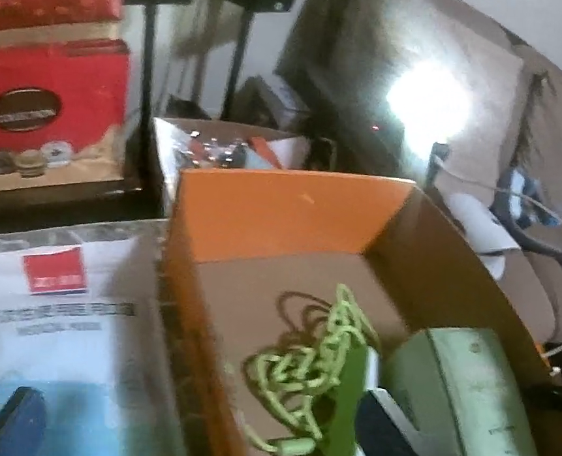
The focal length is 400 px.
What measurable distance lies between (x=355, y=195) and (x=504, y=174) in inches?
39.73

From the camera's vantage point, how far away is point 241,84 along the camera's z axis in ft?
3.749

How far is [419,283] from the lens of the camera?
0.390m

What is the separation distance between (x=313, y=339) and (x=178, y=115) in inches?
31.48

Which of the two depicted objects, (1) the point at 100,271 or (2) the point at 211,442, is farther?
(1) the point at 100,271

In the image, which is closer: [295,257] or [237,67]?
[295,257]

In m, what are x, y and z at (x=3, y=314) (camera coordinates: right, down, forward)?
(-0.188, 0.055, 0.225)

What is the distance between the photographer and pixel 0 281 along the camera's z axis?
241 mm

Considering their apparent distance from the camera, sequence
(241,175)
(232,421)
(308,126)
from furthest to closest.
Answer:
(308,126), (241,175), (232,421)

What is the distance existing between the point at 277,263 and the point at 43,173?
0.461 metres

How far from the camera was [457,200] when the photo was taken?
2.871 feet

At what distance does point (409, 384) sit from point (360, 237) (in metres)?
0.176

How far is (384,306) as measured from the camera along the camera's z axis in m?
0.382

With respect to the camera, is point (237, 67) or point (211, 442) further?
point (237, 67)

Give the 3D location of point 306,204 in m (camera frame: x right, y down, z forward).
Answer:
(0.022, -0.020, 0.351)

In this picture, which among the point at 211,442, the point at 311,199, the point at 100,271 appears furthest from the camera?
the point at 311,199

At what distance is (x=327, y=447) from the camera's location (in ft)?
0.808

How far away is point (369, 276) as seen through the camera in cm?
40.7

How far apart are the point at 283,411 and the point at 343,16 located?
997mm

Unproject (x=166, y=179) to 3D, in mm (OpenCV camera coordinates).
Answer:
(-180, -80, 626)

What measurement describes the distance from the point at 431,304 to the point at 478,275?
61 millimetres

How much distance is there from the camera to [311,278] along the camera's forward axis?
377mm

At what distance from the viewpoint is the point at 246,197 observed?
319 millimetres
